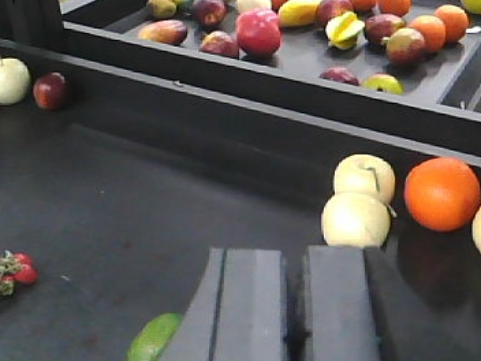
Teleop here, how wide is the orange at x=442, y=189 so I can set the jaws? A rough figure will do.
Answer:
about 4 inches
